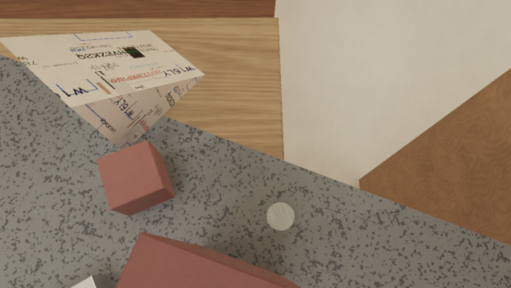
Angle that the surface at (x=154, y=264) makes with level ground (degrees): 0
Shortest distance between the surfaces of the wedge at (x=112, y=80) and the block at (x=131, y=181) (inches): 0.6
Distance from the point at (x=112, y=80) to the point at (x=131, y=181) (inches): 3.1
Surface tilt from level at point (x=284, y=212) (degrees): 0
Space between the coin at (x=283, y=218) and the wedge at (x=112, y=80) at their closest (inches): 5.3
